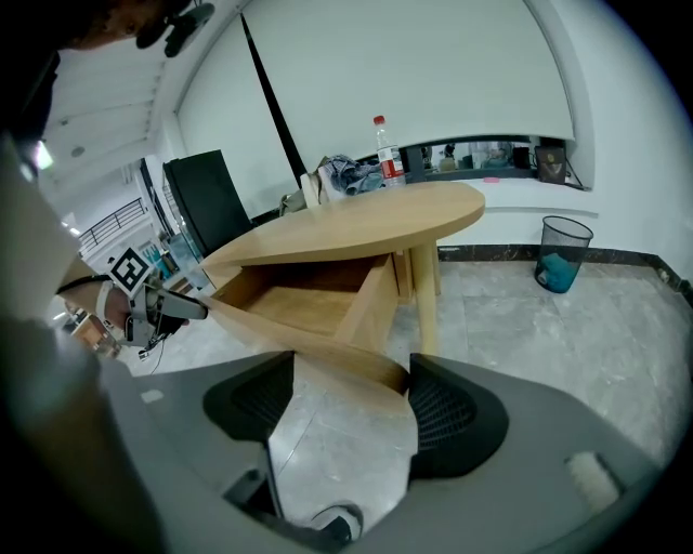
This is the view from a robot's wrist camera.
**the depth at the spot at <296, 195> (cm)? Leave out the unit.**
102.1

**Looking at this photo, what's the depth of the spot at <287, 399> (cm)? Leave out the unit.**
7.7

**Which one is more in the foreground, the spot at <287, 175> or the spot at <453, 345>?**
spot at <453, 345>

**Find the distance between the spot at <418, 176> and the camera. In cm, please. Leave out the unit.**
81.1

**From the camera, how far is the spot at <446, 201> (cm)? Leave out the unit.**
20.7

**What's the distance between the spot at <296, 195> and the spot at <287, 399> (cm)? Leave out the unit.**
117.0

**how far away is the spot at <308, 180> from the camera in this shot
In cm, please. Leave out the unit.**
86.8

**Using depth, how far is the spot at <308, 180> from the spot at <453, 345> (cm)? Leave out the unit.**
105.7

